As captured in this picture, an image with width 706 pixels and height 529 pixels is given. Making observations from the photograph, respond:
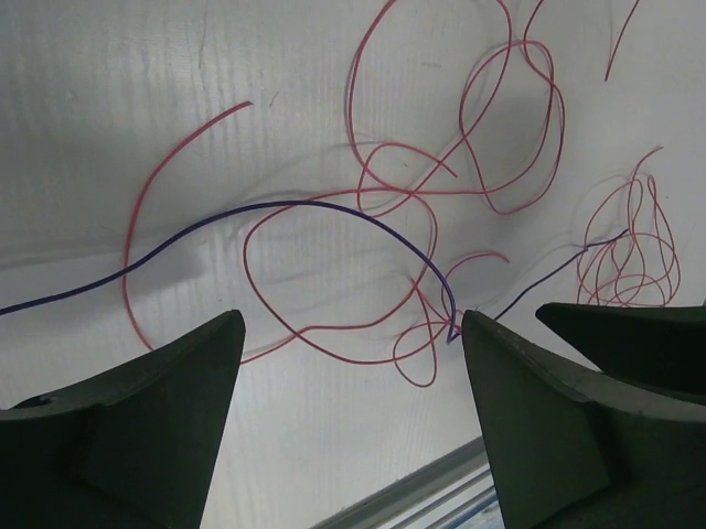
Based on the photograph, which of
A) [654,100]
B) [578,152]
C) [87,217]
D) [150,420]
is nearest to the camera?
[150,420]

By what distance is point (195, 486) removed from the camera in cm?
10.9

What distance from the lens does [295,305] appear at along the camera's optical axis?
0.196 m

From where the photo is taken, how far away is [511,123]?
0.225 m

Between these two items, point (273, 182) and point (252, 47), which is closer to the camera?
point (252, 47)

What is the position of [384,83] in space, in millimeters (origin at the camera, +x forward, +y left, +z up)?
(177, -17, 80)

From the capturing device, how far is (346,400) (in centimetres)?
23.9

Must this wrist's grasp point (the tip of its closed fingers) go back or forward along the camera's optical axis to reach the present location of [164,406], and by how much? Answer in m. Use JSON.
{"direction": "back", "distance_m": 0.058}

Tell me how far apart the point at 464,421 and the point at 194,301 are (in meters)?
0.228

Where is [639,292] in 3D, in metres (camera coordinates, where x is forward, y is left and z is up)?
(0.380, -0.267, -0.015)

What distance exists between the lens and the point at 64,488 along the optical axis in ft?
0.205

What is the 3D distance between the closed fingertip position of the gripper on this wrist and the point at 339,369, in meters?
0.084

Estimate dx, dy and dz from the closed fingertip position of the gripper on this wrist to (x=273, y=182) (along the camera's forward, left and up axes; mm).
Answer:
(19, 26, 53)

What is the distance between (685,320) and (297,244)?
18.7cm

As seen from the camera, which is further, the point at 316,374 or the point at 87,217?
the point at 316,374

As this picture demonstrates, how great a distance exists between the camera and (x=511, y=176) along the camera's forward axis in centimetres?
24.0

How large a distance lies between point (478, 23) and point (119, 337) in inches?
7.89

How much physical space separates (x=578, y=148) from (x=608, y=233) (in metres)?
0.088

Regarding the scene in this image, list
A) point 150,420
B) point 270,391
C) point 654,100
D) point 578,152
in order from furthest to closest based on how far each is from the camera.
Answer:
point 654,100 > point 578,152 > point 270,391 > point 150,420

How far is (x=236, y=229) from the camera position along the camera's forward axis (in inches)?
6.63

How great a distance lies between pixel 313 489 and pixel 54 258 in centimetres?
19.2

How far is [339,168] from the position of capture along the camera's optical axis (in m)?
0.182

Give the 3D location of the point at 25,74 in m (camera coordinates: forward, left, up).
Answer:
(0.120, 0.087, 0.056)

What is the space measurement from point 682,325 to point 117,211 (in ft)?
0.810

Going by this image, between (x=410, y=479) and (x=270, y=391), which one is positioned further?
(x=410, y=479)

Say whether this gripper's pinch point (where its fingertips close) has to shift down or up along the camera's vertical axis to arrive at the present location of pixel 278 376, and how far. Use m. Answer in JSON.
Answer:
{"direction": "down", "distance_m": 0.031}

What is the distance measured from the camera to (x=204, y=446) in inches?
4.53
